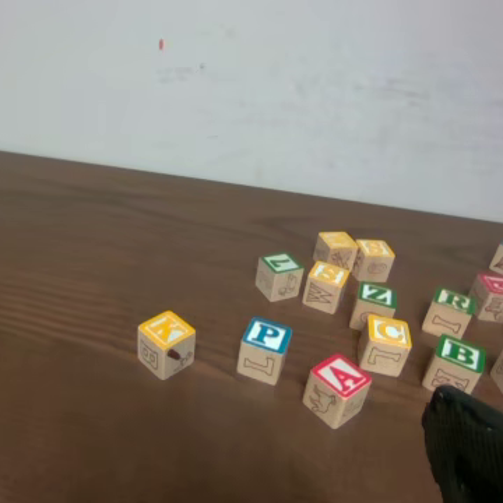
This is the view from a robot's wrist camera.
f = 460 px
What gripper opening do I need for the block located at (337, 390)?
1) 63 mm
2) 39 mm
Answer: 2)
